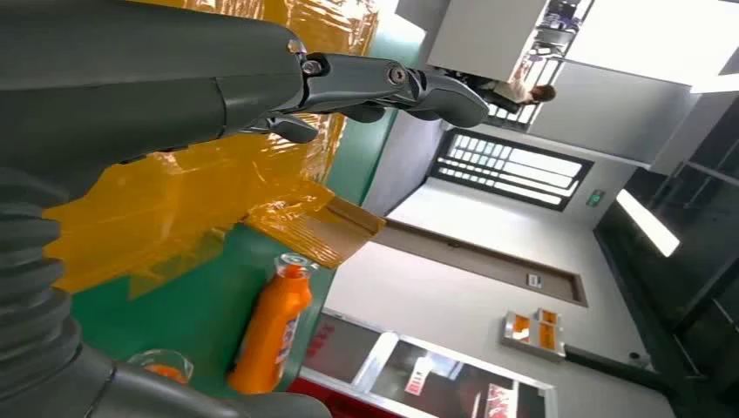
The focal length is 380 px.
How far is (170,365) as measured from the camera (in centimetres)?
41.2
